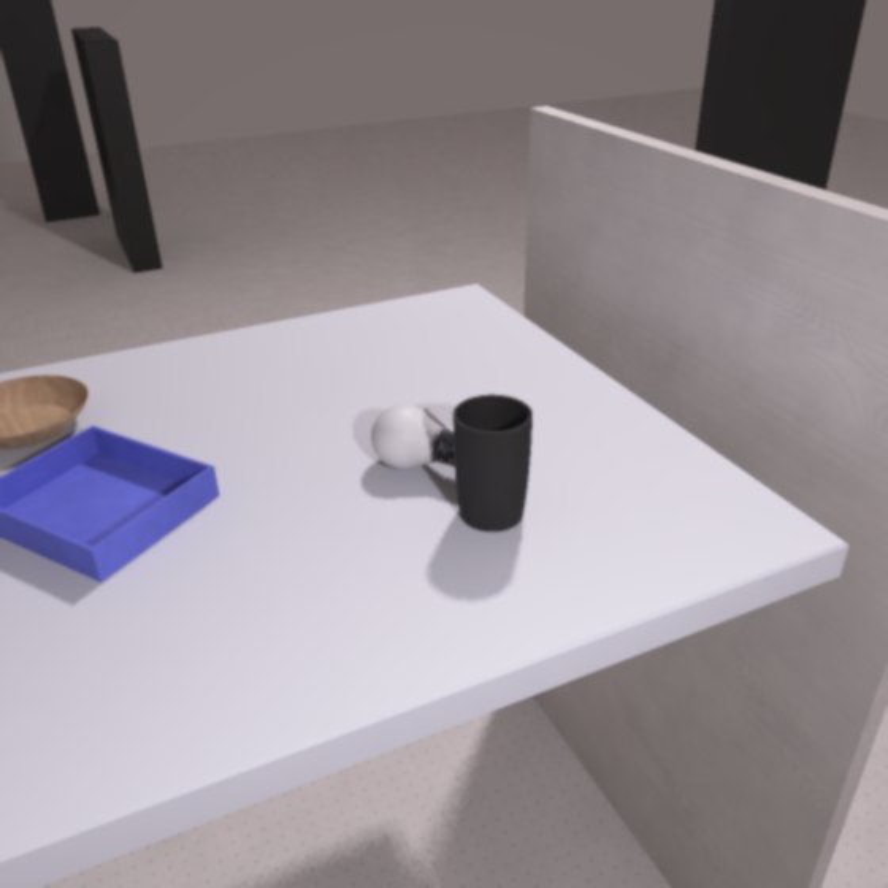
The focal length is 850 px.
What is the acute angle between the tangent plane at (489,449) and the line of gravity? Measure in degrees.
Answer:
0
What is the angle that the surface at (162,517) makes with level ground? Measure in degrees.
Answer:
90
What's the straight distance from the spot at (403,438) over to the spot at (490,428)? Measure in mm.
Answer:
68
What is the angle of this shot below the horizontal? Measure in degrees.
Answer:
31
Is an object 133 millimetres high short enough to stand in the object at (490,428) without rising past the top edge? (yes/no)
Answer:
No
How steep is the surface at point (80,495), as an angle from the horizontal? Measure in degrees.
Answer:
0
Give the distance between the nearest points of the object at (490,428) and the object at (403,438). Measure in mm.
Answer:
11
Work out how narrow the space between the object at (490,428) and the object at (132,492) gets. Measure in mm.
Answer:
173
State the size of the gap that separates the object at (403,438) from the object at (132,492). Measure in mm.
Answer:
114
